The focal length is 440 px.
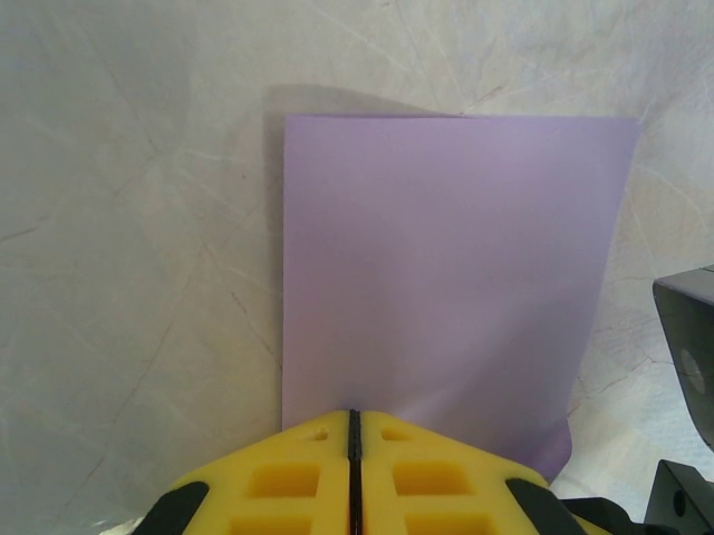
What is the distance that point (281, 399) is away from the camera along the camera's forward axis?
0.082m

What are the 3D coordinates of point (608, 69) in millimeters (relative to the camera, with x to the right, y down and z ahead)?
(58, -45, 97)

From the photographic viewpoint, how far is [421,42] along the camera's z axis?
0.072 m

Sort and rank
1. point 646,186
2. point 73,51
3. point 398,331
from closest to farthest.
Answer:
point 73,51, point 398,331, point 646,186

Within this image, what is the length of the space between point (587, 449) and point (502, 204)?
0.119 metres

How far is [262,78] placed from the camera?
0.061m

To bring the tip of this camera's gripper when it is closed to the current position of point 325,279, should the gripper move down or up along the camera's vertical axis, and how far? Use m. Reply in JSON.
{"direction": "up", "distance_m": 0.033}

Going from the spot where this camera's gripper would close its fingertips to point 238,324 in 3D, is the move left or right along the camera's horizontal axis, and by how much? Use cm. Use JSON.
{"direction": "left", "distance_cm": 1.9}

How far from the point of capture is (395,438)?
0.079m

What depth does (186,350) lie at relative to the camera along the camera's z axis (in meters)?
0.069

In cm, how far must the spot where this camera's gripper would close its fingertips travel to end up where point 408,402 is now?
1.5

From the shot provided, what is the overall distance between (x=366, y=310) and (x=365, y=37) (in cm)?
4.7

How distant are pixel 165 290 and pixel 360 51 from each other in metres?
0.047

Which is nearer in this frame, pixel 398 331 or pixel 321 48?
pixel 321 48

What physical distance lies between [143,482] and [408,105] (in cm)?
7.8

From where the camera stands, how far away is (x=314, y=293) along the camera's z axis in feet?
0.256

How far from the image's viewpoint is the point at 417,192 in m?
0.082

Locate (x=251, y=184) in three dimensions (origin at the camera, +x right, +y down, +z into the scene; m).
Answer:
(-0.015, -0.013, 0.066)

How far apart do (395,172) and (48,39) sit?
52 mm

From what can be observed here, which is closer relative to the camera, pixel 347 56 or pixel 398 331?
pixel 347 56

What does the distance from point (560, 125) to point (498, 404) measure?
0.239ft

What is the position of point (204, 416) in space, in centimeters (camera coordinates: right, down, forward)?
(-2.5, 2.5, 7.5)

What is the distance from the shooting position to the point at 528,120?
0.295ft

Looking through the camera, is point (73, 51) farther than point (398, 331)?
No

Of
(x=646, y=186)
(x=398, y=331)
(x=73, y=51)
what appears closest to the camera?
(x=73, y=51)

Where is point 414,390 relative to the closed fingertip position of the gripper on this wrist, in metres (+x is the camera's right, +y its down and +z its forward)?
(0.014, -0.007, 0.007)

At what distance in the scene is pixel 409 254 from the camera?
86mm
